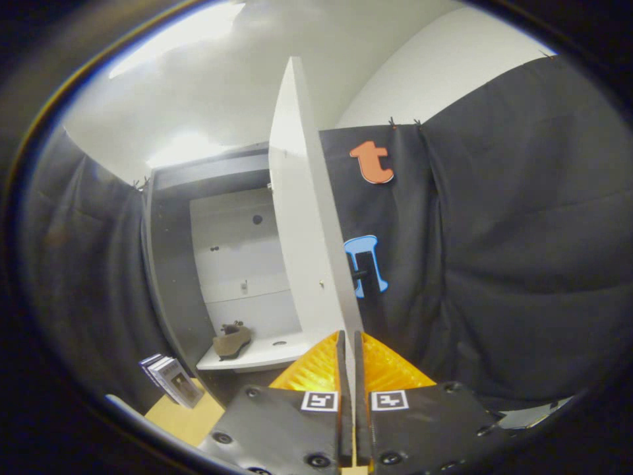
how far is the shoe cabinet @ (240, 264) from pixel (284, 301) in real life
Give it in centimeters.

23.0 cm

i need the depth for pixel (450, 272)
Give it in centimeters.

90.8 cm

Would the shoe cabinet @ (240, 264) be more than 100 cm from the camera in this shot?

no

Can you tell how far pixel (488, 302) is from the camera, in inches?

26.2 in

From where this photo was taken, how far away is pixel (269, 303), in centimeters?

76.3 cm

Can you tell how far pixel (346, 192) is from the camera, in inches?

39.1 in

